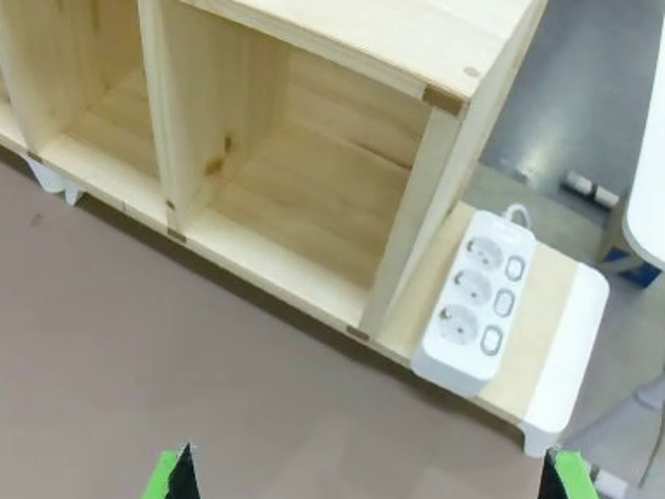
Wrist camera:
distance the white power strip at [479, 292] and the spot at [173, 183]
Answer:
0.282 m
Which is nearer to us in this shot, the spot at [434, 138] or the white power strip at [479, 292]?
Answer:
the spot at [434, 138]
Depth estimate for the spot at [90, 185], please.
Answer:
0.581 m
